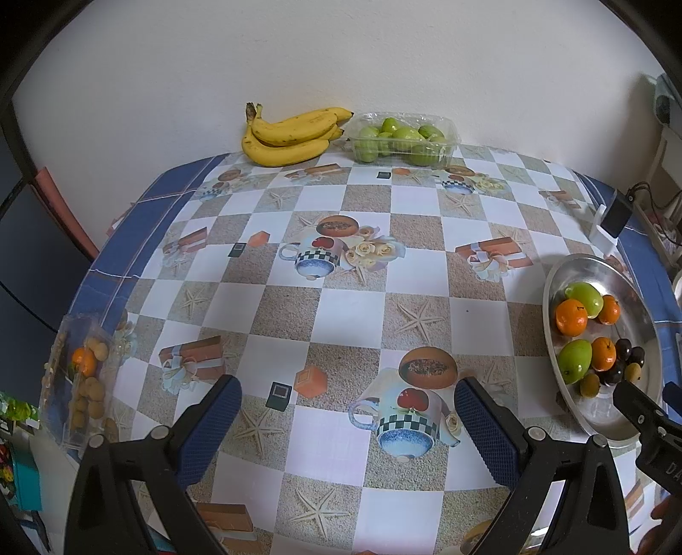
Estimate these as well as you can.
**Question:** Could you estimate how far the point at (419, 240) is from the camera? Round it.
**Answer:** 29cm.

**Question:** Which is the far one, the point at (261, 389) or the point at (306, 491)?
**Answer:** The point at (261, 389).

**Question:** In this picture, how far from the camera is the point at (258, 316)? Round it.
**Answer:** 27cm.

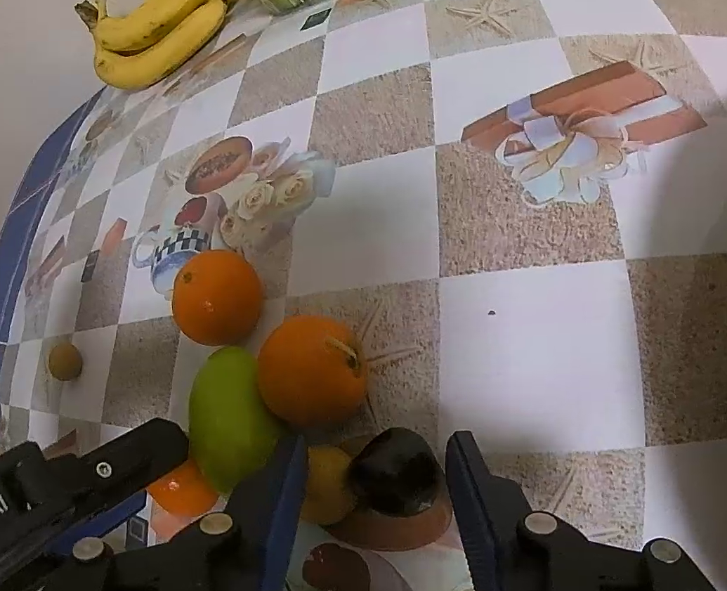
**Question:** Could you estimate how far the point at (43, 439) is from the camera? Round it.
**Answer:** 24cm.

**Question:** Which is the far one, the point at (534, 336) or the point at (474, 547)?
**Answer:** The point at (534, 336).

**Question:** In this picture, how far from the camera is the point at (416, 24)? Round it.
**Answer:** 21cm.

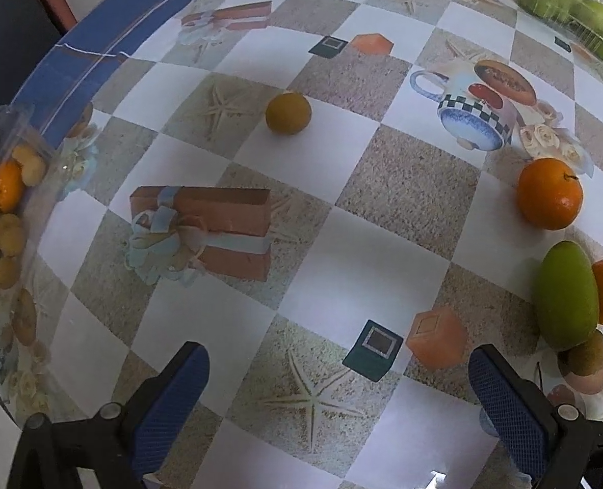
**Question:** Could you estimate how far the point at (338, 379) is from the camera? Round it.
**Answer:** 13cm.

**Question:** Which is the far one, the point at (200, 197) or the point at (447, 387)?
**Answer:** The point at (200, 197).

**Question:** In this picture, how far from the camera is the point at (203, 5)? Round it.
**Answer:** 24cm.

